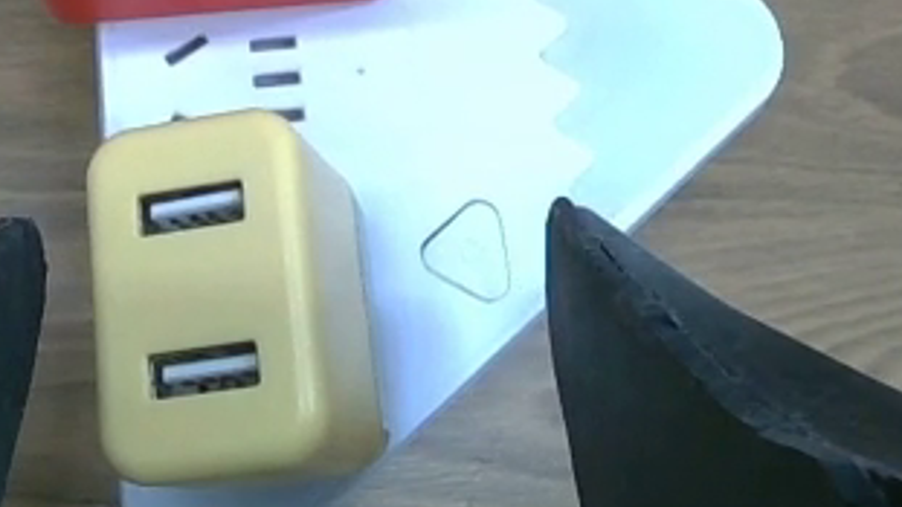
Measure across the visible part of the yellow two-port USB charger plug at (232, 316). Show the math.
Real span ≈ 4.4 cm
Edges: (219, 118), (244, 479)
Span in pixels = √((244 − 219)² + (479 − 118)²) = 362 px
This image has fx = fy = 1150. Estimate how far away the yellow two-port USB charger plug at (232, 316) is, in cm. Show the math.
Depth = focal length × real span / span in pixels = 1150 × 4.4 / 362 = 14.0 cm
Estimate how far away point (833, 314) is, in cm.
23.9
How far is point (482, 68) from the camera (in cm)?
19.4
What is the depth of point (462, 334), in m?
0.18
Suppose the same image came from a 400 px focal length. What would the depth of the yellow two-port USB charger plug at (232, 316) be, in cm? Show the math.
Depth = focal length × real span / span in pixels = 400 × 4.4 / 362 = 4.9 cm
